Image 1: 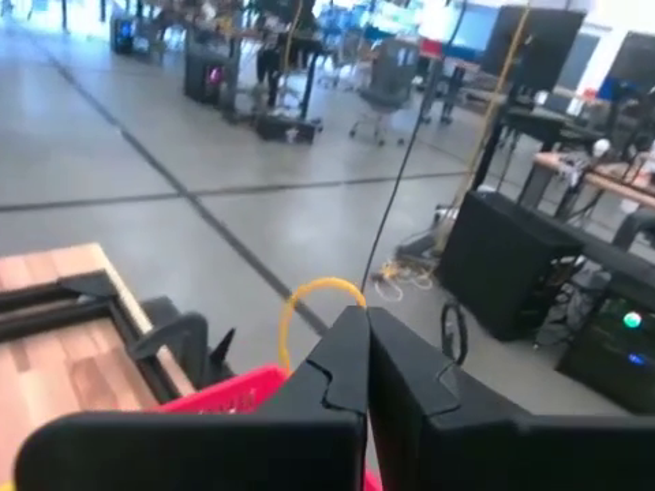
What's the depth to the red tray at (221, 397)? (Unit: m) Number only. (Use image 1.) 0.27
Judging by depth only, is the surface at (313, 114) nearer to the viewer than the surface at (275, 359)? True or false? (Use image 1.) False
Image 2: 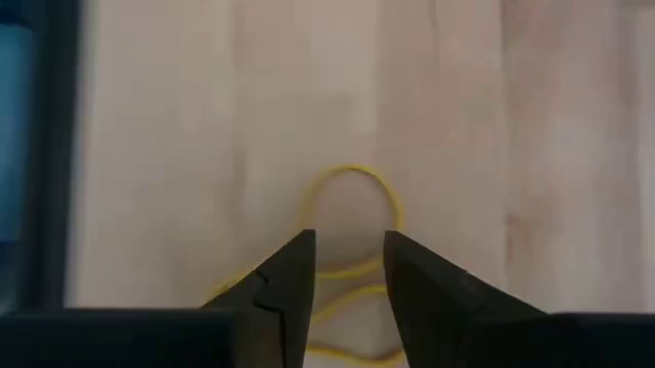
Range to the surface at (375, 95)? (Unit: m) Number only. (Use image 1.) 4.87
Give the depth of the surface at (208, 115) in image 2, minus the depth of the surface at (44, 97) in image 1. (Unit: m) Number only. -3.82
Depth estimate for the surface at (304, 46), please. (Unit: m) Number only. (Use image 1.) 4.43
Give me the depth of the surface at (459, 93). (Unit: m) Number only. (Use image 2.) 0.12
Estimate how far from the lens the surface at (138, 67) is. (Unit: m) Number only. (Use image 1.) 5.45
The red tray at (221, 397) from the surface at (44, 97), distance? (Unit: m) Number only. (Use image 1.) 4.64
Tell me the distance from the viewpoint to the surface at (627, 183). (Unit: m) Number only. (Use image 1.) 2.13
